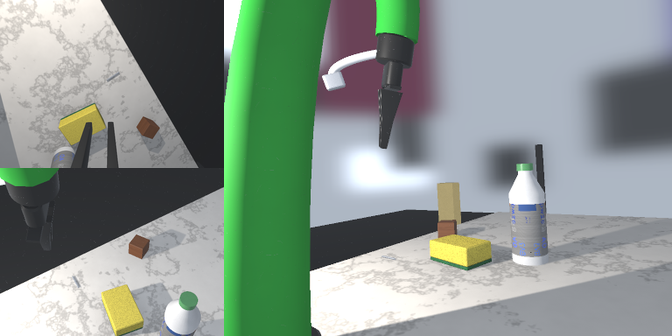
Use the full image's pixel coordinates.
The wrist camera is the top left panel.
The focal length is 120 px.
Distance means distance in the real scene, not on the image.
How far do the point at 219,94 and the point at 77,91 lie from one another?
1.632 meters

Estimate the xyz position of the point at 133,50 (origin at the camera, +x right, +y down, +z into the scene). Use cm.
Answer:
(16.7, -26.8, 97.8)

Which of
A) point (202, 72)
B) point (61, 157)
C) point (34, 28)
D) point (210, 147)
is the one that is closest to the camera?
point (34, 28)

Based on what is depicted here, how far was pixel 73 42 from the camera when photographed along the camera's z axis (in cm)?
29.4

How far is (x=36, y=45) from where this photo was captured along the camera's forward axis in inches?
10.95

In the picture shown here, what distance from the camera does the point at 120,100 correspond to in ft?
1.219

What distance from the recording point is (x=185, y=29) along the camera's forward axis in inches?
40.73

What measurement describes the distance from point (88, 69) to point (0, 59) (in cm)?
18.8

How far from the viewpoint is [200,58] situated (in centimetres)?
115.7

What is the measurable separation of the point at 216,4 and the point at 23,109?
1.501 metres

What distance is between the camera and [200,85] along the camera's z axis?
126.1 cm

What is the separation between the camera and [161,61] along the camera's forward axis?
107.0cm

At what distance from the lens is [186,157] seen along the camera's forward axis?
531 mm

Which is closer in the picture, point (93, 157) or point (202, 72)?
point (93, 157)

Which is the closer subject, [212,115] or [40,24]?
[40,24]

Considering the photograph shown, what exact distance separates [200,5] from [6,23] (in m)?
1.298

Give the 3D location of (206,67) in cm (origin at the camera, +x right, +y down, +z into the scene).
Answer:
(91.8, -16.5, 120.6)
